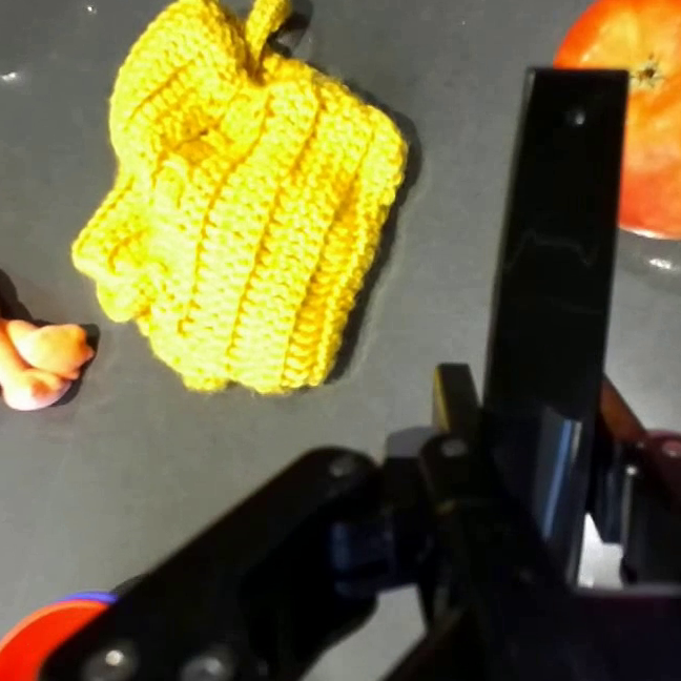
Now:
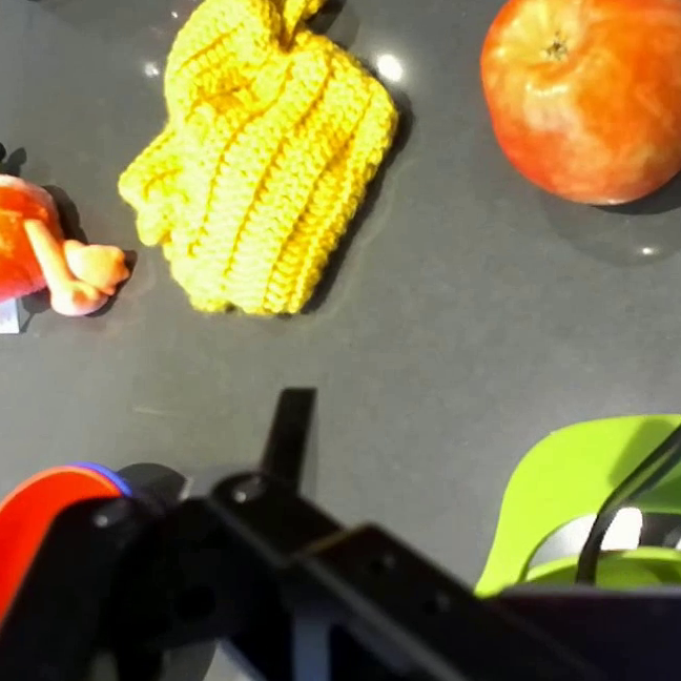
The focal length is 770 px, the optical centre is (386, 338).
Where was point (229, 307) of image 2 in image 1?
[231, 384]
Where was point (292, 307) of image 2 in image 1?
[314, 380]
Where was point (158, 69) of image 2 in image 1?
[87, 108]
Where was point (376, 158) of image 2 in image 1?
[389, 198]
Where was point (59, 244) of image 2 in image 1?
[1, 328]
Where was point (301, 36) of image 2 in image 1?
[269, 61]
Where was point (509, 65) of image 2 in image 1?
hidden
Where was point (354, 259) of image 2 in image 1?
[372, 313]
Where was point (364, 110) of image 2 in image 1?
[367, 145]
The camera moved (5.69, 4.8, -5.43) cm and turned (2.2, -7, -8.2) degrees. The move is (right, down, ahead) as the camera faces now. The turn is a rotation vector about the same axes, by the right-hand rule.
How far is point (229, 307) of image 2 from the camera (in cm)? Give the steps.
Match in image 1: (231, 384)
Lens distortion: small
Without the rotation = (231, 384) rotated by (-2.2, 7, 8.2) degrees = (319, 397)
Parallax in x = 319 - 229 = 90 px
Pixels from centre = 319 - 386 = -67 px
Depth = (focal length * move right - pixels from centre * move ahead) / parallax = (770 * 5.69 - (-67) * (-5.43)) / 90 = (4381.3 - 363.81) / 90 = 4017.49 / 90 = 44.6 cm
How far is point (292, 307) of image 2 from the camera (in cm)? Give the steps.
Match in image 1: (314, 380)
Lens distortion: small
Without the rotation = (314, 380) rotated by (-2.2, 7, 8.2) degrees = (401, 405)
Parallax in x = 401 - 292 = 109 px
Pixels from centre = 401 - 386 = 15 px
Depth = (focal length * move right - pixels from centre * move ahead) / parallax = (770 * 5.69 - 15 * (-5.43)) / 109 = (4381.3 - (-81.45)) / 109 = 4462.75 / 109 = 40.9 cm
